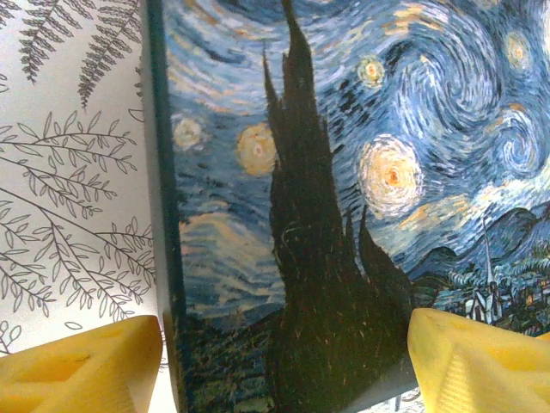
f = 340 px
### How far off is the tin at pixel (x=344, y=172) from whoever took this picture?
Its depth is about 8.7 centimeters.

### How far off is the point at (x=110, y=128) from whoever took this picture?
Its depth is about 13.1 centimeters.

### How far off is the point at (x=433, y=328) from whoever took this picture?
Its depth is about 7.9 centimeters.

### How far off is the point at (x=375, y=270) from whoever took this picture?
Its depth is about 9.1 centimeters.

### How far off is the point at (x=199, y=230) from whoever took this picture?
Its depth is about 7.2 centimeters.

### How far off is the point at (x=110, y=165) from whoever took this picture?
Its depth is about 13.1 centimeters.

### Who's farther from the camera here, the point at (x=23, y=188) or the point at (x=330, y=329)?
That's the point at (x=23, y=188).

